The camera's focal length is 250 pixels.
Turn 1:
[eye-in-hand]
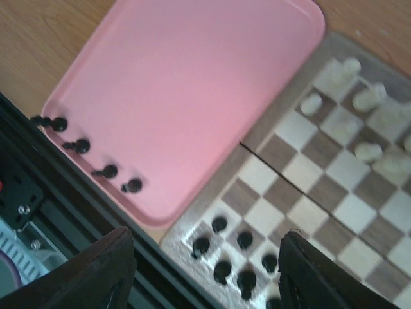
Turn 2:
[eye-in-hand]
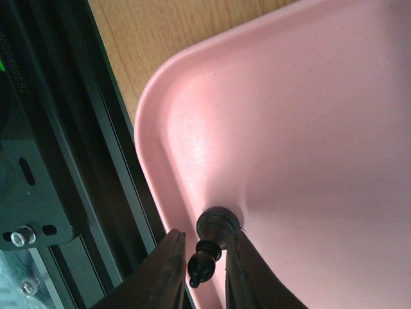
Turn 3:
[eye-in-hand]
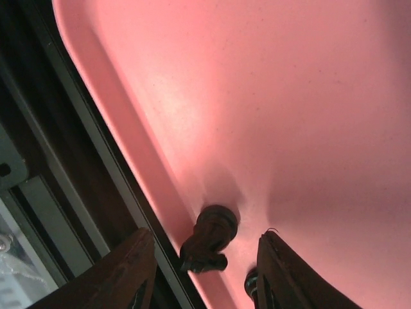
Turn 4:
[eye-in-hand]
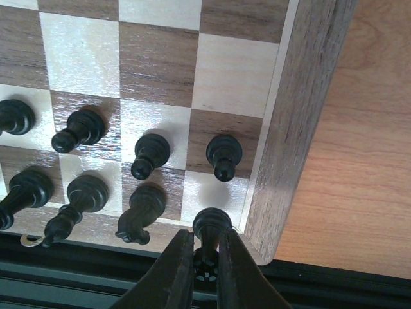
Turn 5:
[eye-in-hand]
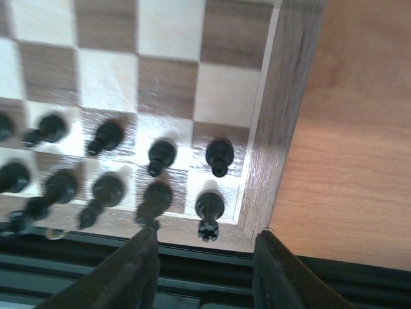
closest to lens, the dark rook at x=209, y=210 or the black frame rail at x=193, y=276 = the dark rook
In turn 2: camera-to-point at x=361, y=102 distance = 3.4 inches
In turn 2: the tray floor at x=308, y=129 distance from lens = 3.7 inches
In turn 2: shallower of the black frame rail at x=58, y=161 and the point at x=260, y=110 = the point at x=260, y=110
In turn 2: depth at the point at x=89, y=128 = 5.6 inches
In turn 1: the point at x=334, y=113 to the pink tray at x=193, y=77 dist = 6.1 inches
